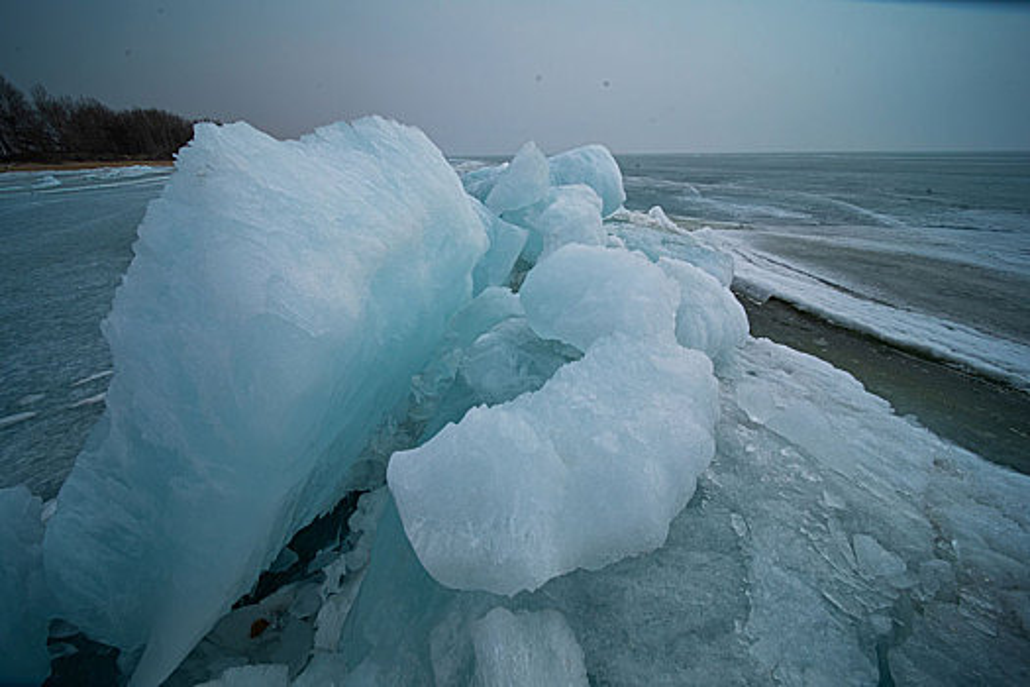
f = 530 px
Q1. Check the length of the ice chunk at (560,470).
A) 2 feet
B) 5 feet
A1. A

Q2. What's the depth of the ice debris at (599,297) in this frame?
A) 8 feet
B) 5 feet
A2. B

